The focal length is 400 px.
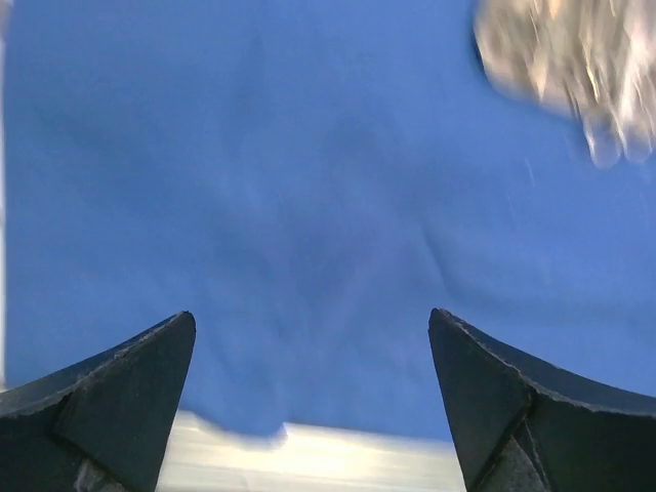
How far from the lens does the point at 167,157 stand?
0.26m

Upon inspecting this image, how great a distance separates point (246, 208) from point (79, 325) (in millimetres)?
155

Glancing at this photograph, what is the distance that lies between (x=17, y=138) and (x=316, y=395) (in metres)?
0.29

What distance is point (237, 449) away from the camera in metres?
0.36

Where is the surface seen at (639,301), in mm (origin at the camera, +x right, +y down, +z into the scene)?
(284, 49, 368)

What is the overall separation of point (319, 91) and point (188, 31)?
0.276 ft

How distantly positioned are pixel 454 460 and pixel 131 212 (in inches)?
15.37

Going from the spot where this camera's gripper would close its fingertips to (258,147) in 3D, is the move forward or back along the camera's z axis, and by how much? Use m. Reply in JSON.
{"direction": "forward", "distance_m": 0.116}

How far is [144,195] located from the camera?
0.27 m

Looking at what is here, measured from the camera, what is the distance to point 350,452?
386mm

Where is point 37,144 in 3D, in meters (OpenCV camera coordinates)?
(-0.183, -0.065, 0.244)

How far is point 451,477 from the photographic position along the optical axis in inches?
16.78

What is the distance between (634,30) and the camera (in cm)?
26.6

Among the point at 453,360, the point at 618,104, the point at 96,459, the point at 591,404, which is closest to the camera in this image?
the point at 591,404

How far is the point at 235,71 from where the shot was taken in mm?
244

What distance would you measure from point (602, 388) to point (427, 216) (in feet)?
0.77

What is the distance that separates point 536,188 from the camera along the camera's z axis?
30.7cm

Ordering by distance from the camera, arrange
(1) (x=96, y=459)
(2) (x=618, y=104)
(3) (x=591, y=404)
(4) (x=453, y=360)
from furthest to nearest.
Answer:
(2) (x=618, y=104)
(4) (x=453, y=360)
(1) (x=96, y=459)
(3) (x=591, y=404)

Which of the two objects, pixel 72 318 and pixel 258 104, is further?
pixel 72 318

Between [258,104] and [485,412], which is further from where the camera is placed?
[258,104]

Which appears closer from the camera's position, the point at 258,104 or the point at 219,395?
the point at 258,104

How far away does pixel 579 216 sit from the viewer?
1.057 feet

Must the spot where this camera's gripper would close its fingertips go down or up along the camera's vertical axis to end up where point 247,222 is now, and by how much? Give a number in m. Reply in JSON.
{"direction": "up", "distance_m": 0.043}

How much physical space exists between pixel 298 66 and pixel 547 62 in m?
0.17

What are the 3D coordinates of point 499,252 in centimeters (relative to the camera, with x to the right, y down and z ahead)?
(13.4, 0.3, 32.4)

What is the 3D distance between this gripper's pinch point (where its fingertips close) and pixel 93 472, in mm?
81

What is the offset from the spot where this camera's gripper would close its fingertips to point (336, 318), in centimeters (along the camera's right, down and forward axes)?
(1.0, 3.2, 17.7)
